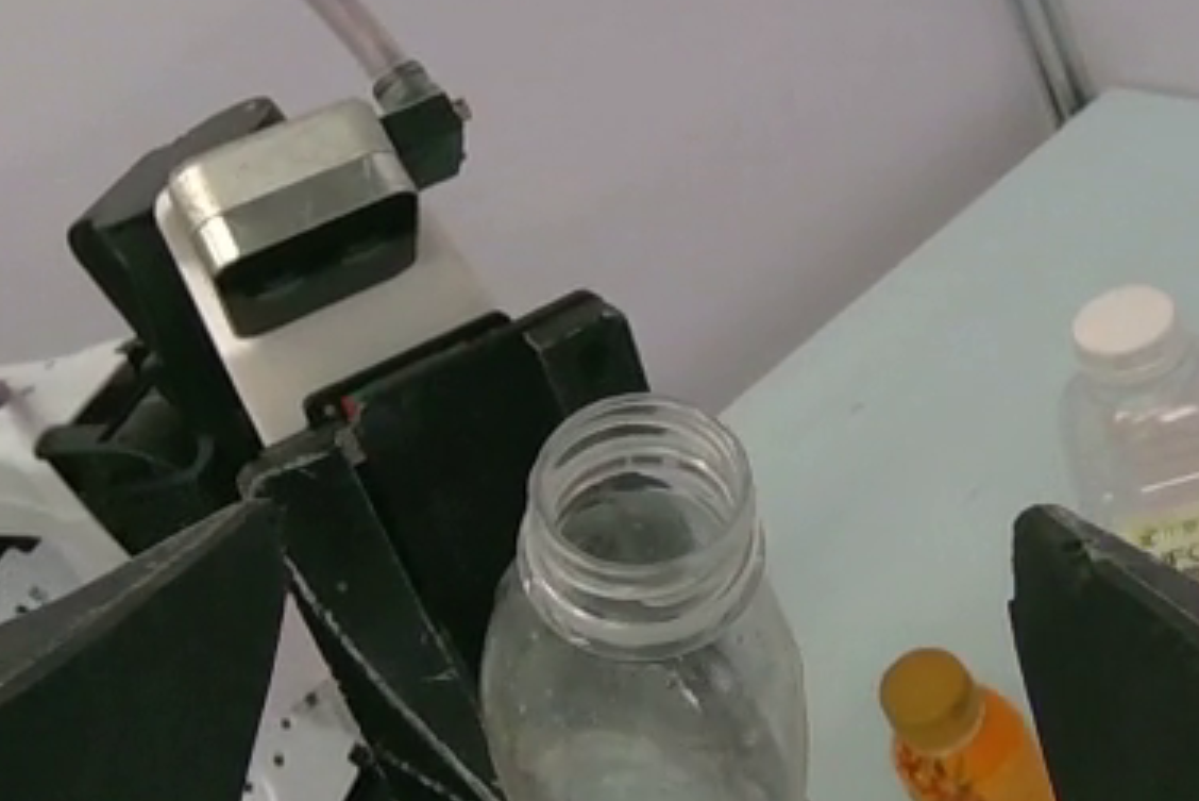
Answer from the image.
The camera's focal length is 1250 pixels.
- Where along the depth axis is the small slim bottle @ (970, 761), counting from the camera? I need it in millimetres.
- 524 millimetres
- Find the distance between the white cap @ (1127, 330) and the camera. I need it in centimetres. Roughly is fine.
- 47 centimetres
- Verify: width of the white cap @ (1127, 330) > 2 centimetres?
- yes
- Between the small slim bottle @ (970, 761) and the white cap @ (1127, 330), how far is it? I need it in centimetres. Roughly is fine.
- 19 centimetres
